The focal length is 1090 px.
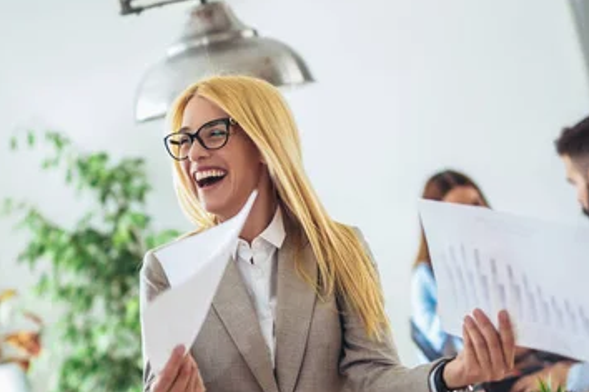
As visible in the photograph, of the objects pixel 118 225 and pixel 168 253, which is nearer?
pixel 168 253

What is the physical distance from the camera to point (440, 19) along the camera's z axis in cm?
458

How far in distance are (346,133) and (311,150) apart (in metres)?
0.18

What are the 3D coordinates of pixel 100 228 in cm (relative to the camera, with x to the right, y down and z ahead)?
(-89, 15, 493)

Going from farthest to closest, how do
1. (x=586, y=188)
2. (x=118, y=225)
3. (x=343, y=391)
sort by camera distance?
(x=118, y=225), (x=586, y=188), (x=343, y=391)

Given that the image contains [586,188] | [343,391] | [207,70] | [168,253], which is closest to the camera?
[168,253]

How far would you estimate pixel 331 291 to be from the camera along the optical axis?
1865 mm

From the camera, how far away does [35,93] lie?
16.9ft

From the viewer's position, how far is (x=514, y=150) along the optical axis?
4516mm

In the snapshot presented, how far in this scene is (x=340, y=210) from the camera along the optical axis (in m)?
4.78

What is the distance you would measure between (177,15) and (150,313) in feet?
12.3

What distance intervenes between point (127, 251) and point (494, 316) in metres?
3.10

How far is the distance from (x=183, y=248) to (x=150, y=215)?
11.5ft

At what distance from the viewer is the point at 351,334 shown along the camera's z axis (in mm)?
1864

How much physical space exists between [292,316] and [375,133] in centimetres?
294

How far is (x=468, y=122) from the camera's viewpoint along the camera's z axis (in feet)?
15.0

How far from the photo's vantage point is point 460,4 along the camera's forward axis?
14.9 feet

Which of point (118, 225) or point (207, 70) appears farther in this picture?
point (118, 225)

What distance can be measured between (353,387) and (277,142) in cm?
44

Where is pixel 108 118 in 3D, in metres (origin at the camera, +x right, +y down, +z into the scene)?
(-0.87, -0.36, 5.05)

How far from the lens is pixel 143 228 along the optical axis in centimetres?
459

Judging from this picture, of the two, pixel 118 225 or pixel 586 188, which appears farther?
pixel 118 225

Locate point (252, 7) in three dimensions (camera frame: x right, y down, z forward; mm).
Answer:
(-188, -834, 4816)
